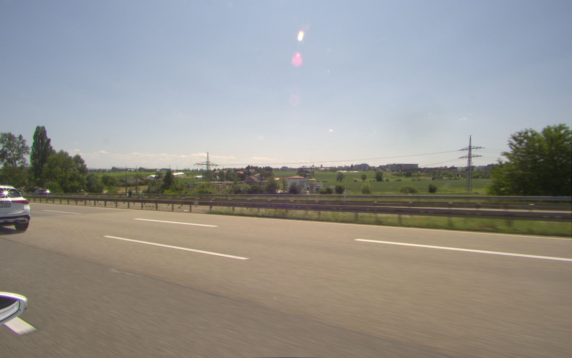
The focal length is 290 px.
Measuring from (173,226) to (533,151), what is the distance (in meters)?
30.4

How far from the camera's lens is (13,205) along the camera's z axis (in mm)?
9097

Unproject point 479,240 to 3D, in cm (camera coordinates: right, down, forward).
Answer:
(601, 168, 910)

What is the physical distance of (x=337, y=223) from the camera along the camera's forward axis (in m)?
13.5

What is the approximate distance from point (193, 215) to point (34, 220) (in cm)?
812

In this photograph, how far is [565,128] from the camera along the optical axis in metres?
25.0

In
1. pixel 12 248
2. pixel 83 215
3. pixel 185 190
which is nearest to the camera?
pixel 12 248

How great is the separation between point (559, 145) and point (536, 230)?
772 inches

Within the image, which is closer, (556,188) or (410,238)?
(410,238)

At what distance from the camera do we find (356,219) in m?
14.0

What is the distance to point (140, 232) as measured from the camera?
1015 centimetres

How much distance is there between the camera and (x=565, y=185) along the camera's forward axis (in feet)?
79.8

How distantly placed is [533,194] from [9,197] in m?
34.7

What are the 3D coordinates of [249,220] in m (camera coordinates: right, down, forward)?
(-1.88, 1.74, 14.77)

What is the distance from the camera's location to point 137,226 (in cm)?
1170

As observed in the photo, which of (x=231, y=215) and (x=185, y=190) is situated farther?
(x=185, y=190)

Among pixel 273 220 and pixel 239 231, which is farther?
pixel 273 220

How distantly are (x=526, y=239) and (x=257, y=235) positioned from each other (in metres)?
8.62

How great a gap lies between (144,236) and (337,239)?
608cm

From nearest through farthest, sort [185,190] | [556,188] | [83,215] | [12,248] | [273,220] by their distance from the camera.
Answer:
[12,248], [273,220], [83,215], [556,188], [185,190]

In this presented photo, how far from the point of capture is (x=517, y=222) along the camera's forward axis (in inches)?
453

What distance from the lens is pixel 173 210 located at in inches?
855

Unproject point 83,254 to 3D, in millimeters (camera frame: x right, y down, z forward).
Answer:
(-4659, 1534, 6732)
